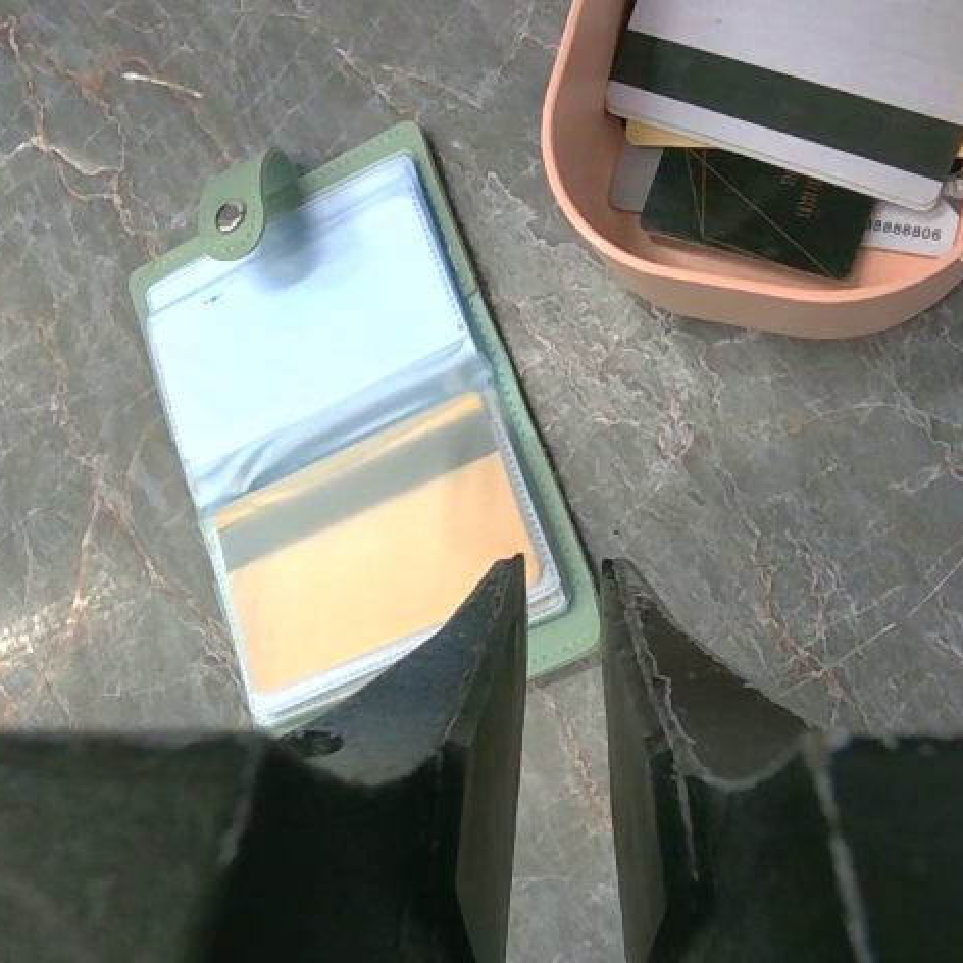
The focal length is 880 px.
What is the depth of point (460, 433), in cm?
23.0
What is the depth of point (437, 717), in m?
0.081
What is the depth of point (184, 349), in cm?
25.6
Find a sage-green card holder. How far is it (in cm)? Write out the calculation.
Position in the image: (356, 437)
Endpoints: (187, 476), (516, 380)
Span in pixels = sqrt((516 - 187)**2 + (476 - 380)**2) = 343 px
Physical span ~ 10.0 cm
Distance = focal length * physical span / span in pixels = 880 * 10.0 / 343 = 25.7 cm
